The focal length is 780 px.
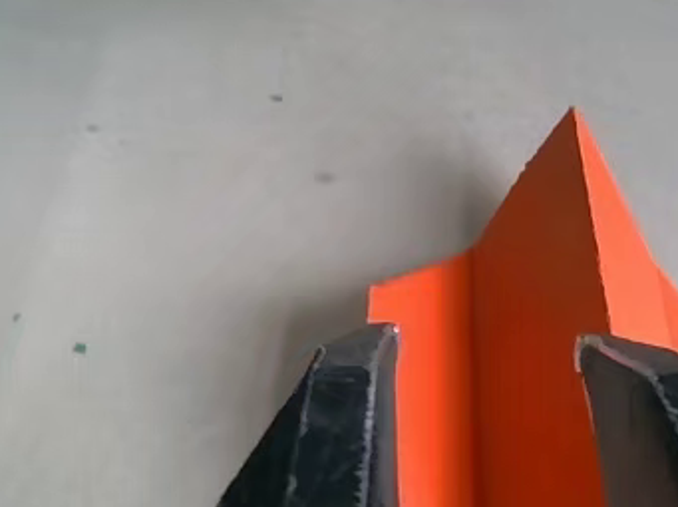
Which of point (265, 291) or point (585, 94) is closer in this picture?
point (265, 291)

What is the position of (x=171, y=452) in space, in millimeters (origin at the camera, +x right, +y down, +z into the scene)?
(-33, 40, 161)

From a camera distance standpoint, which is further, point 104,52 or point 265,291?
point 104,52

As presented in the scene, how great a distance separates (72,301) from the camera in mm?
182

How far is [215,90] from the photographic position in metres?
0.243

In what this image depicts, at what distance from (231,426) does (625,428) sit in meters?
0.103

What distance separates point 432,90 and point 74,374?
0.501ft

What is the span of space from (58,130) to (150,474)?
0.104m

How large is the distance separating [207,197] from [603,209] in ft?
0.336

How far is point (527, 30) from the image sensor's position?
0.988 feet

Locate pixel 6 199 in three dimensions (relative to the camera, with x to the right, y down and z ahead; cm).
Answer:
(-7.9, -1.3, 19.9)

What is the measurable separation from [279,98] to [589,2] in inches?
6.20

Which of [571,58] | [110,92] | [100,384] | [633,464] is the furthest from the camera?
[571,58]

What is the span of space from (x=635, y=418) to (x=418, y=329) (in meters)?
0.104

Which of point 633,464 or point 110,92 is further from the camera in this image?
point 110,92

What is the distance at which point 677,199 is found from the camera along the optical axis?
0.789 ft

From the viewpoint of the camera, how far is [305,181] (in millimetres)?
223

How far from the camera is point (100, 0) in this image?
260 mm

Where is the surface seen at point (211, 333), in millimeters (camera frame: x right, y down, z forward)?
(-28, 18, 183)

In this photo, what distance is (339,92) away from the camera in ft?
0.836

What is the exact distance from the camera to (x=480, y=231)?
0.222 metres

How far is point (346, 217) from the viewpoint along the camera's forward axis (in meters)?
0.217

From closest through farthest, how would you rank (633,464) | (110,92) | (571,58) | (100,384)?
(633,464), (100,384), (110,92), (571,58)
